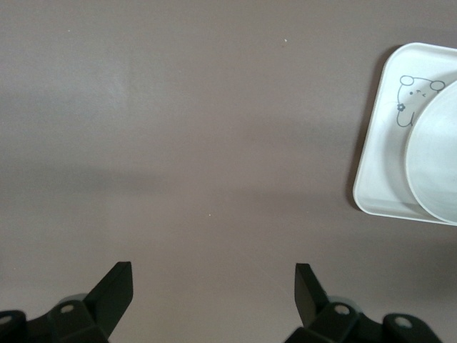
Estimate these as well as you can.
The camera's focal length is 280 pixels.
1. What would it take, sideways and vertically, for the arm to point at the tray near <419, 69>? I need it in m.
right 0.249 m and up 0.178 m
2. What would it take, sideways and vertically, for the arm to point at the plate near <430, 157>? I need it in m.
right 0.282 m and up 0.067 m
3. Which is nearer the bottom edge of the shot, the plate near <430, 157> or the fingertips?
the fingertips
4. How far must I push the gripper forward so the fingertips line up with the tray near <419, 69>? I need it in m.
around 0.200 m
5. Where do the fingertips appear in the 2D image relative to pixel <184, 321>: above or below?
above
